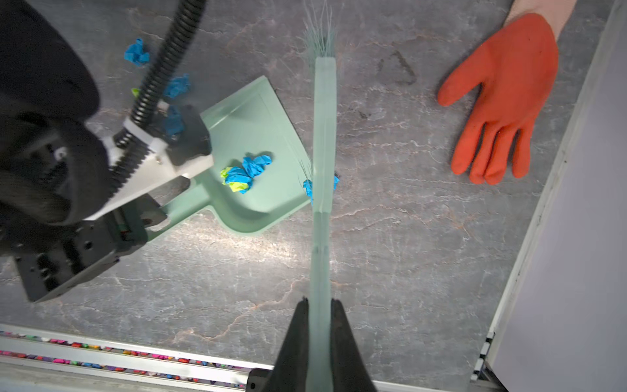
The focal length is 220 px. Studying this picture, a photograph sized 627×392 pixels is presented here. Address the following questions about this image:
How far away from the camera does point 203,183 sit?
257mm

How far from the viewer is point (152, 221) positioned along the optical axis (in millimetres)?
229

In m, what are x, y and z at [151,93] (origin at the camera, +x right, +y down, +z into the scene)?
(-0.091, -0.049, 0.120)

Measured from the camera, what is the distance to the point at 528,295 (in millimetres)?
358

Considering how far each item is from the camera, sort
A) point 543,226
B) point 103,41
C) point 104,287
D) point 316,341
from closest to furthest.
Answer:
1. point 316,341
2. point 103,41
3. point 104,287
4. point 543,226

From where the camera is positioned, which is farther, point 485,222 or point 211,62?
point 485,222

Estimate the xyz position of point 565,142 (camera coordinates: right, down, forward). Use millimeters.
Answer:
(323, -56, 285)

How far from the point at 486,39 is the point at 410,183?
178 mm

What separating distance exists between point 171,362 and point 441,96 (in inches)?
19.71

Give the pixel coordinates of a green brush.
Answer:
(323, 135)

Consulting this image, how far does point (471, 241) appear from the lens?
30.5 centimetres

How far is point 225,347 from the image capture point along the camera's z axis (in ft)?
1.045

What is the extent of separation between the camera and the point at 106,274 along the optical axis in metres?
0.293

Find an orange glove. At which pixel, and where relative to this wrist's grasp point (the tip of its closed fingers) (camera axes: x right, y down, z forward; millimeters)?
[502, 98], offset (211, -146, 155)

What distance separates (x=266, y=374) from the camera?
32.9 centimetres

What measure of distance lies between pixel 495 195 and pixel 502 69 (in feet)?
0.476

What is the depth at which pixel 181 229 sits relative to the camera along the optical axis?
0.936 ft

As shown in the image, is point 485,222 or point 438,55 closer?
point 438,55

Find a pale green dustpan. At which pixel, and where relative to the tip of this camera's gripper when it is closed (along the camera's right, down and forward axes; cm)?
(251, 135), offset (-7.9, -11.2, 17.4)

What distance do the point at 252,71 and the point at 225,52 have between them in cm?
3.5
